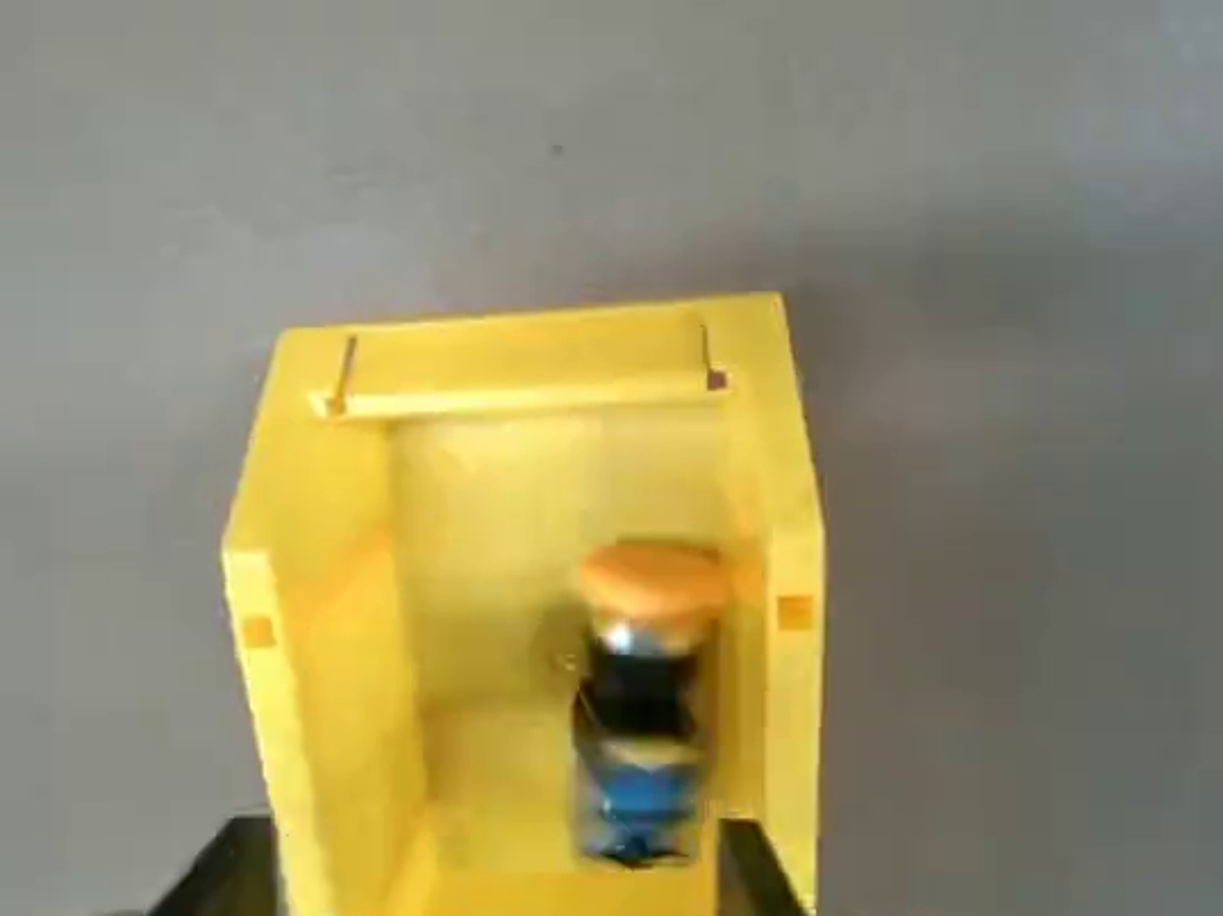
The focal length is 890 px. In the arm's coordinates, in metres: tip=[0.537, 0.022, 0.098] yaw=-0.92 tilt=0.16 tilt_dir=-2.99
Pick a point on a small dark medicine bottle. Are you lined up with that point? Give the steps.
Small dark medicine bottle: at (658, 596)
Where the gripper would land: (549, 649)
Error right in the image: about 0.029 m
Error up in the image: about 0.025 m
Image right, in the arm's axes = (cos(yaw), sin(yaw)) = (cos(-0.92), sin(-0.92)) = (0.606, -0.796)
Image up, in the arm's axes = (-sin(yaw), cos(yaw)) = (0.796, 0.606)
Move = error right * image right + error up * image up = 0.029 * (0.606, -0.796) + 0.025 * (0.796, 0.606) = (0.037, -0.008) m
Target = tip + move = (0.537, 0.022) + (0.037, -0.008) = (0.574, 0.014) m
Distance to move = sqrt(0.037^2 + (-0.008)^2) = 0.038 m
Lined up (within 0.02 m)? 0.038 >= 0.02, so no
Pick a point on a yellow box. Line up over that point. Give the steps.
Yellow box: at (439, 464)
Where the gripper would land: (549, 649)
Error right in the image: about -0.028 m
Error up in the image: about 0.052 m
Image right, in the arm's axes = (cos(yaw), sin(yaw)) = (cos(-0.92), sin(-0.92)) = (0.606, -0.796)
Image up, in the arm's axes = (-sin(yaw), cos(yaw)) = (0.796, 0.606)
Move = error right * image right + error up * image up = -0.028 * (0.606, -0.796) + 0.052 * (0.796, 0.606) = (0.024, 0.054) m
Target = tip + move = (0.537, 0.022) + (0.024, 0.054) = (0.561, 0.076) m
Distance to move = sqrt(0.024^2 + 0.054^2) = 0.059 m
Lined up to begin with (within 0.02 m)? 0.059 >= 0.02, so no
